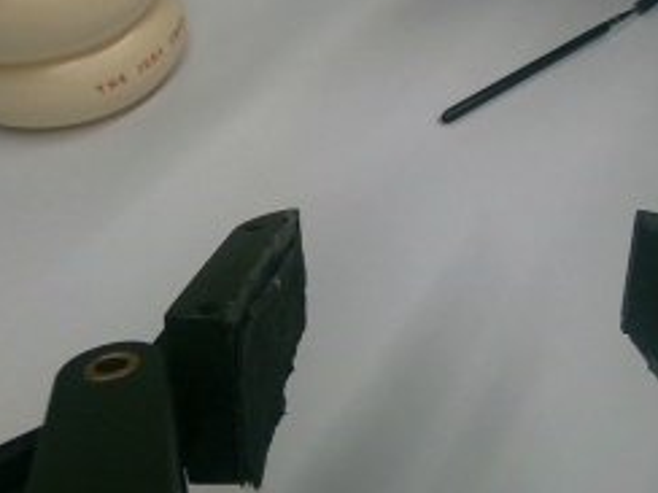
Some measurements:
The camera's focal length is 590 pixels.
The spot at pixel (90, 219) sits 9.1 inches from the camera.
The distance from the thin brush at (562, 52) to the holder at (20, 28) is 9.0 inches.
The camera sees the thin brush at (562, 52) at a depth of 10.7 inches.
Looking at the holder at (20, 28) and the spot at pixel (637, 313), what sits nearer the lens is the spot at pixel (637, 313).
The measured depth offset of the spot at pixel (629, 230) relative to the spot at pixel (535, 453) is 1.7 inches.
